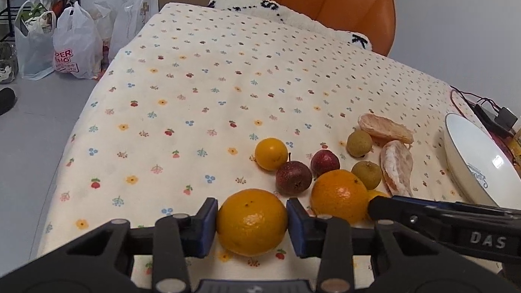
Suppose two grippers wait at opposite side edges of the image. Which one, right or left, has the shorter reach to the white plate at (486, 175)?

right

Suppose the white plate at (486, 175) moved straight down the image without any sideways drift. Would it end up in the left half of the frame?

no

